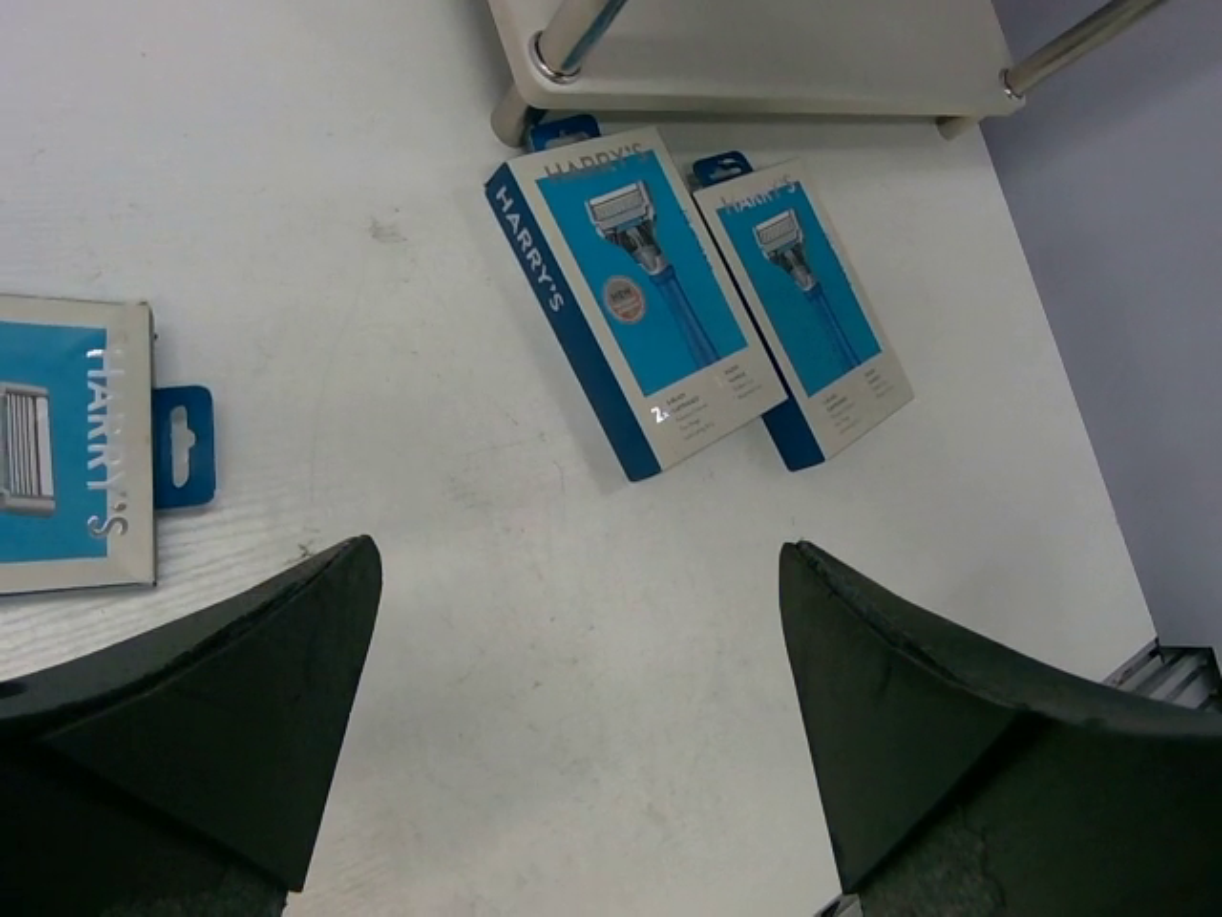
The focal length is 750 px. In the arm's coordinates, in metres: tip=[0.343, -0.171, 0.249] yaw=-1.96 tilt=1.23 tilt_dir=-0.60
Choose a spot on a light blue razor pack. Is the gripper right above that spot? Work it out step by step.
Light blue razor pack: pixel (600, 220)
Spot straight below the gripper: (344, 627)
Offset right in the picture ≈ 0.108 m
Offset up in the picture ≈ 0.228 m
Picture right, in the arm's axes = (cos(yaw), sin(yaw)) = (cos(-1.96), sin(-1.96)) = (-0.379, -0.925)
Picture up, in the arm's axes = (-sin(yaw), cos(yaw)) = (0.925, -0.379)
Move = offset right × picture right + offset up × picture up = 0.108 × (-0.379, -0.925) + 0.228 × (0.925, -0.379) = (0.170, -0.186) m
Target = tip + move = (0.343, -0.171) + (0.170, -0.186) = (0.513, -0.357) m
Distance to move = √(0.170² + (-0.186)²) = 0.252 m
Lined up (within 0.02 m)? 0.252 ≥ 0.02, so no
